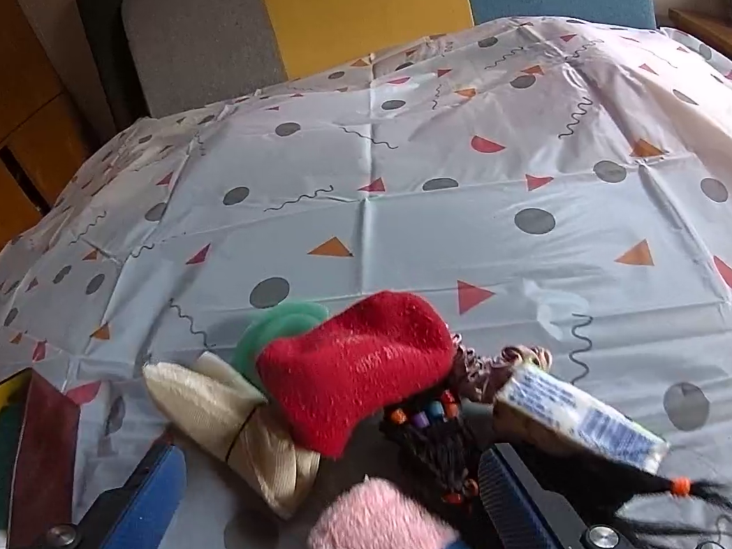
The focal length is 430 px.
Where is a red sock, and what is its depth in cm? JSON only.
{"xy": [390, 346], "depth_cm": 18.3}
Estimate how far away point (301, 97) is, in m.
0.537
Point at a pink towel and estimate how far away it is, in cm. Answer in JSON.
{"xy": [374, 538], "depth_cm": 15.3}
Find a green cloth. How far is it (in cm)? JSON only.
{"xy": [293, 318], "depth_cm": 24.1}
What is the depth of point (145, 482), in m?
0.091
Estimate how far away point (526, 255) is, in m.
0.264
